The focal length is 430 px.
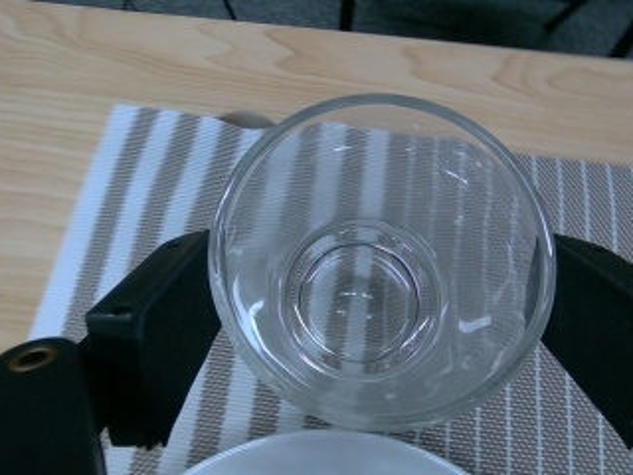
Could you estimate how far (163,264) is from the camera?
82 millimetres

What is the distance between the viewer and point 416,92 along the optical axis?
9.14 inches

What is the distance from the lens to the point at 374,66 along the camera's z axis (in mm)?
238

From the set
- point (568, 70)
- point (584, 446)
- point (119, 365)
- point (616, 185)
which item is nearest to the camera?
point (119, 365)

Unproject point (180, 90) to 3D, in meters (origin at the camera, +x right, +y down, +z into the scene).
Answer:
(-0.074, -0.081, 0.237)

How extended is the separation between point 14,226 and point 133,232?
59 millimetres

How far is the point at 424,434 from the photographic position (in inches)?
7.01

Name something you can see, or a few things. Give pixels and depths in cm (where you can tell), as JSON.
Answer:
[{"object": "clear glass", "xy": [382, 260]}, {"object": "striped placemat", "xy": [608, 212], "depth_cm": 20.7}]

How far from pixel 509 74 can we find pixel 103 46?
0.754 feet

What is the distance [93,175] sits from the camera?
0.222 metres

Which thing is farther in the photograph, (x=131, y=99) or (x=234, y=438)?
(x=131, y=99)

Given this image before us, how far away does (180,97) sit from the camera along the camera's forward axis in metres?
0.236

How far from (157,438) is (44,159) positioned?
0.670ft

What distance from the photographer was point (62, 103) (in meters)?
0.237

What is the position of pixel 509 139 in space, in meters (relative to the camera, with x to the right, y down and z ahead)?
(0.102, -0.052, 0.222)

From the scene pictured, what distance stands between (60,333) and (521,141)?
243 millimetres

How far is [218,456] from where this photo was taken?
0.163 meters

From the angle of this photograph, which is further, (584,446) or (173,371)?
(584,446)
